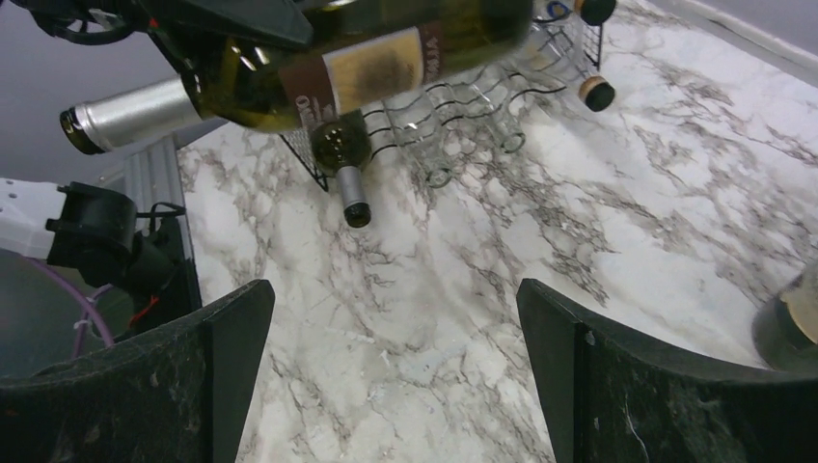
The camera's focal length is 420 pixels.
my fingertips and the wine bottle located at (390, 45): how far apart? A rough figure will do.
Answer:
6in
